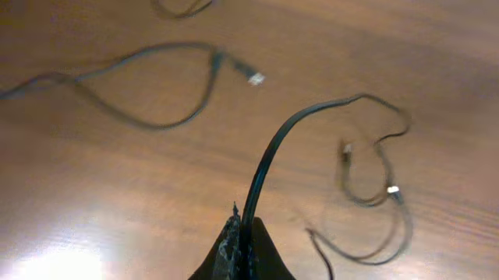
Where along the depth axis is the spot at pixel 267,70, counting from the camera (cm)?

38.2 cm

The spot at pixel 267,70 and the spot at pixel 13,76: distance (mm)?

369 mm

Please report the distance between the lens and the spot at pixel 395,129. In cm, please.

38.9 cm

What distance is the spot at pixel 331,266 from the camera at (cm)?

37.8 cm

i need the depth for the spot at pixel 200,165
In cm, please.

37.2 cm

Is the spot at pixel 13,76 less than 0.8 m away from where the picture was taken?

Yes

